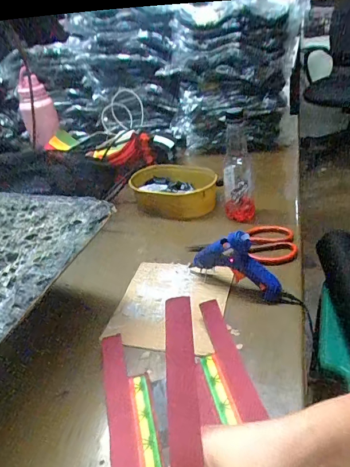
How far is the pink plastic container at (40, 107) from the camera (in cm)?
95.2
